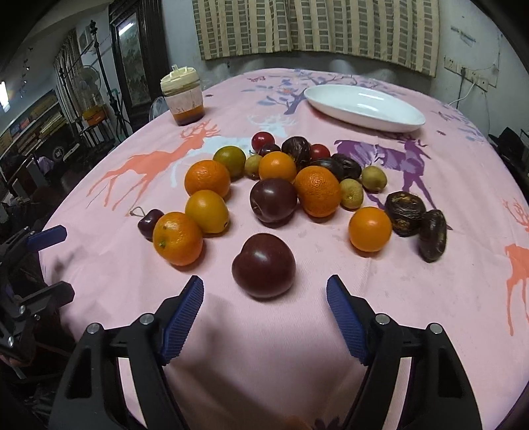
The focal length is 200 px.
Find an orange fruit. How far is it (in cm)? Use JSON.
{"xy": [316, 185], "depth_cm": 15.2}
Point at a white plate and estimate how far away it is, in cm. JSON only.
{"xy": [368, 108], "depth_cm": 34.9}
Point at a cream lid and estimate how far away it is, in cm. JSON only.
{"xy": [181, 76], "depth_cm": 28.8}
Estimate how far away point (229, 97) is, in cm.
44.0
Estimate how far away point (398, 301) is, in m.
0.116
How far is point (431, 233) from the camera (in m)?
0.122
